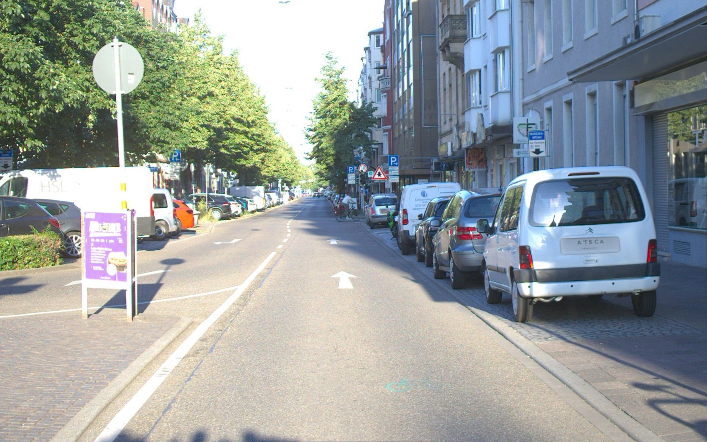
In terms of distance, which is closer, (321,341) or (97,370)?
(97,370)

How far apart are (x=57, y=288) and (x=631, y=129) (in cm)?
1375

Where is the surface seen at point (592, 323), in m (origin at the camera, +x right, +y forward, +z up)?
(2.82, 14.70, -1.24)

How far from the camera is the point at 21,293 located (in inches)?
770

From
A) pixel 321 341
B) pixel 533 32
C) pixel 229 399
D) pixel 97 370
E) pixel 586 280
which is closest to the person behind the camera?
pixel 229 399

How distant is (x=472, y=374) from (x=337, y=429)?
2.89 m

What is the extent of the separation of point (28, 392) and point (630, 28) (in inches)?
822

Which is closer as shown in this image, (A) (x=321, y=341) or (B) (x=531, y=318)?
(A) (x=321, y=341)

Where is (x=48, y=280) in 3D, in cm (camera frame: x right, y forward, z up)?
(-543, 2263, -114)

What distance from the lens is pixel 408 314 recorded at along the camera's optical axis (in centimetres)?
1672

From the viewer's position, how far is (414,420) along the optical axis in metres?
8.69

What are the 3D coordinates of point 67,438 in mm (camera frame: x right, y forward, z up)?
(-1793, 7970, -1395)

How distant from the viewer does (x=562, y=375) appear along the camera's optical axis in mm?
11015

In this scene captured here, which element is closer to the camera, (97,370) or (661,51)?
(97,370)

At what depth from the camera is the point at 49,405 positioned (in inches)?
356

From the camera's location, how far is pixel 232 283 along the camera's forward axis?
882 inches

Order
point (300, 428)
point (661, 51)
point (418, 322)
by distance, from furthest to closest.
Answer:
point (661, 51)
point (418, 322)
point (300, 428)

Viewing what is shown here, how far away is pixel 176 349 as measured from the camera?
12.4 meters

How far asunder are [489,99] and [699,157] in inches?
1000

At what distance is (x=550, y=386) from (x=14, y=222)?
18.2 m

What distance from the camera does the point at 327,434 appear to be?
825 centimetres

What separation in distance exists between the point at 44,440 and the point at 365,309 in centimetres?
964

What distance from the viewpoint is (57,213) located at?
1068 inches
